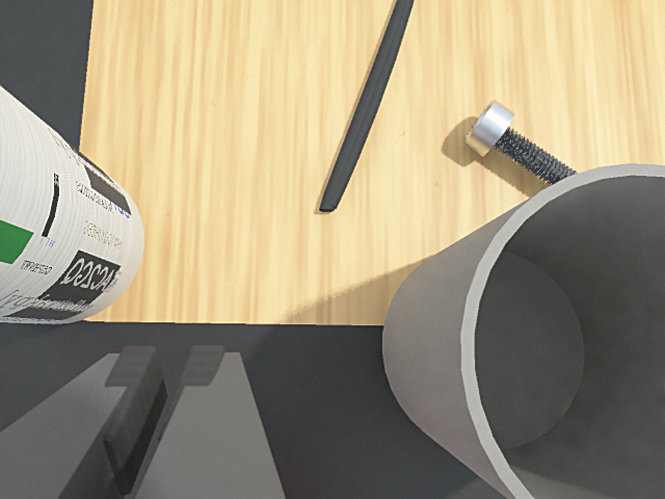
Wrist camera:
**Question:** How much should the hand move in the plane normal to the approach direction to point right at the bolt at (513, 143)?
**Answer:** 10.8cm to the right, then 0.0cm up.

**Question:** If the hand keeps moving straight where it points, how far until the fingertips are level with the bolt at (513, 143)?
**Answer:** Approximately 14.4cm.

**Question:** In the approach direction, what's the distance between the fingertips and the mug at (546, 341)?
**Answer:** Approximately 10.2cm.

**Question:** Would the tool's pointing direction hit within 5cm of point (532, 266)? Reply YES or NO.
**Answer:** NO.

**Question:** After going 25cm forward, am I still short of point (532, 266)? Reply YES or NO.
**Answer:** NO.

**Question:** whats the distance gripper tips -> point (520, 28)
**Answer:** Approximately 23.5cm.

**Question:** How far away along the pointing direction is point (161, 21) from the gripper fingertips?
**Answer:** Approximately 18.8cm.

